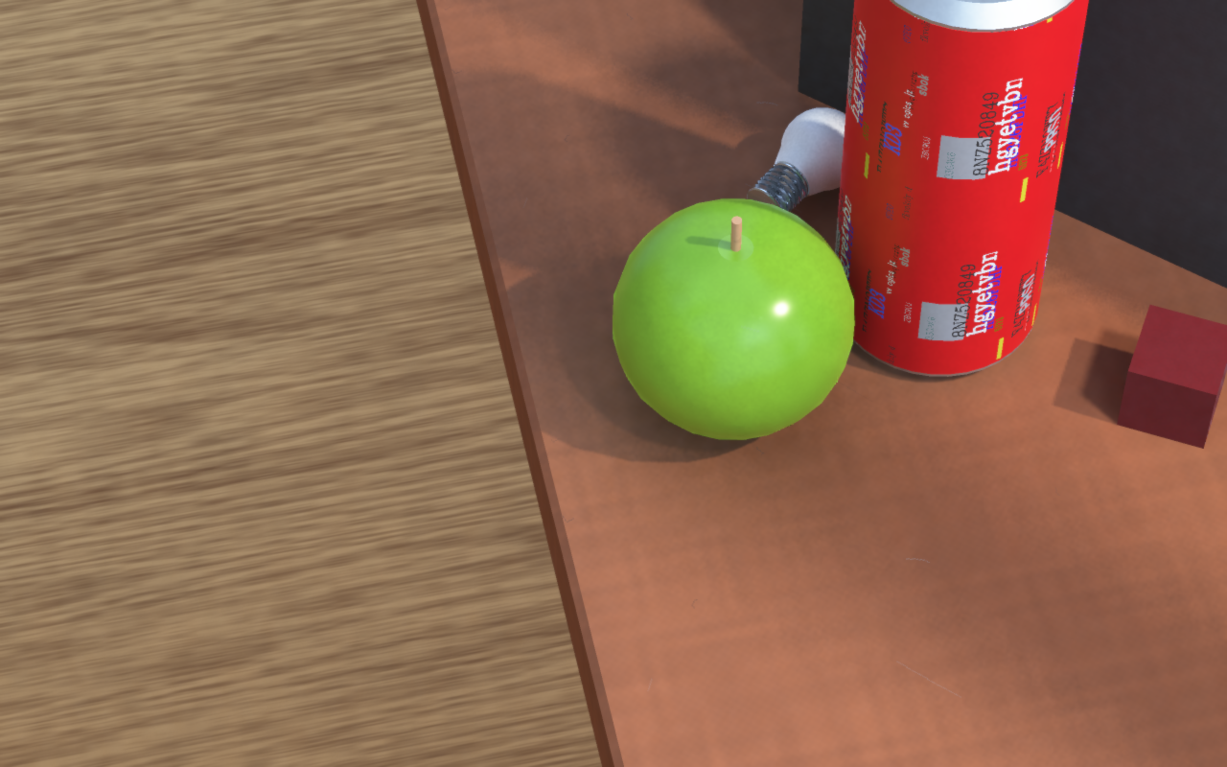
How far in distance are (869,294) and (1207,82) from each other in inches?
3.82

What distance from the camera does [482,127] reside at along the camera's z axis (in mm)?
833

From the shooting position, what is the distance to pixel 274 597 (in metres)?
1.652

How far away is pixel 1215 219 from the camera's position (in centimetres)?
78.1

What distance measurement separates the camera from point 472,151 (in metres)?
0.828

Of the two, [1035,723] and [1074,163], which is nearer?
[1035,723]

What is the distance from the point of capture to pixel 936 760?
0.713 m

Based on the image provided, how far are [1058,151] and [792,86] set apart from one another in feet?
0.425

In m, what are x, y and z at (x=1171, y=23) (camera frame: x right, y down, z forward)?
(0.135, -0.087, 0.741)

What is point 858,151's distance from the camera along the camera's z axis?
0.730m

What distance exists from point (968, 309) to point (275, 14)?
1216mm

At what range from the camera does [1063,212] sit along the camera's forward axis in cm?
81.3

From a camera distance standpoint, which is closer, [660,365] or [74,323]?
[660,365]

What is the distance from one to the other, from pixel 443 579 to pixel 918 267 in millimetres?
939

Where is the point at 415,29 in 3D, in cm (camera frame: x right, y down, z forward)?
(-12.3, -22.0, 190.6)

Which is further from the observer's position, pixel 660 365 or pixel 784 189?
pixel 784 189

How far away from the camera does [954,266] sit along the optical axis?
740mm
